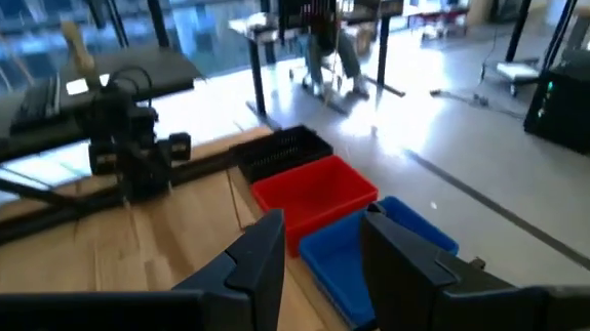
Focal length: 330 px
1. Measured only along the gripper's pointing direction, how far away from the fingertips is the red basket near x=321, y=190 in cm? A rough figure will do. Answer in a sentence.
The red basket near x=321, y=190 is 41 centimetres ahead.
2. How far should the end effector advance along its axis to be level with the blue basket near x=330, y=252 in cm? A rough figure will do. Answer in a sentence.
It's 28 centimetres.
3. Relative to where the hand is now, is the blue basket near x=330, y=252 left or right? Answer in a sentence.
Pretty sure it's right.
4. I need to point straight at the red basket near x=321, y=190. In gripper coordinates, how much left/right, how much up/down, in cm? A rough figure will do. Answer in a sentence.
The gripper should go 4 centimetres right and 18 centimetres down.
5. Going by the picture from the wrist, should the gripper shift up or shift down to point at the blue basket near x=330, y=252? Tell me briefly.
Down, in the image.
